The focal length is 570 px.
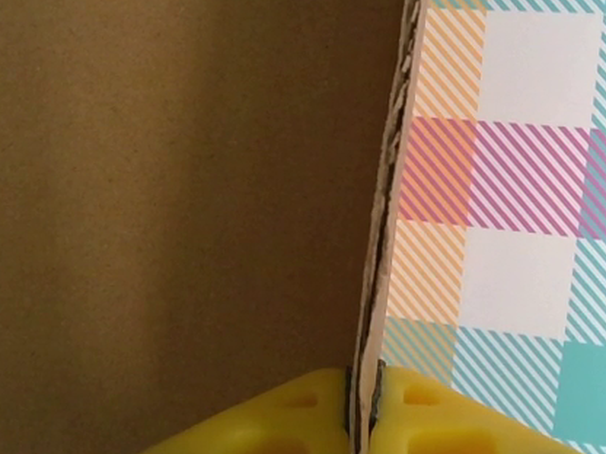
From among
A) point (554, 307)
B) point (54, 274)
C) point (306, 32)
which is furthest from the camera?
point (554, 307)

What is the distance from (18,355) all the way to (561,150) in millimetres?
408

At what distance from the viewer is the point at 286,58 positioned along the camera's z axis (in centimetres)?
12.3

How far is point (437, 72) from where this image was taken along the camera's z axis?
0.451m

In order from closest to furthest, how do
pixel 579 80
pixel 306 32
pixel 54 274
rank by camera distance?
1. pixel 306 32
2. pixel 54 274
3. pixel 579 80

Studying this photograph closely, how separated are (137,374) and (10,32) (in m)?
0.084

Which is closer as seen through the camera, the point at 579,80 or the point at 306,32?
the point at 306,32

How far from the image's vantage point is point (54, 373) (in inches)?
5.68

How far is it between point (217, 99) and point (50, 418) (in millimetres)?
87

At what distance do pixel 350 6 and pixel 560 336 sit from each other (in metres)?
0.425

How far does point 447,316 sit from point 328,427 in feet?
1.427

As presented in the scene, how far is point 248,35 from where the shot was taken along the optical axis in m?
0.124

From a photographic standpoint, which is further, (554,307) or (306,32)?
(554,307)

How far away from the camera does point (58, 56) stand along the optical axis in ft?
0.435

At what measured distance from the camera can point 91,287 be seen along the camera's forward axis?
14.0 centimetres

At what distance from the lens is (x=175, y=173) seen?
0.433 ft

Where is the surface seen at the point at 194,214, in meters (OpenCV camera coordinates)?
(-0.024, -0.003, 0.132)

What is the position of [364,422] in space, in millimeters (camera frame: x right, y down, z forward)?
(7, 23, 69)

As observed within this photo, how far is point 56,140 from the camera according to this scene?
5.35 inches

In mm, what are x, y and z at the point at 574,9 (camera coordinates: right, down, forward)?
(208, -166, 411)

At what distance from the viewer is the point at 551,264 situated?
455 millimetres

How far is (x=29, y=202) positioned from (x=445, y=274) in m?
0.393
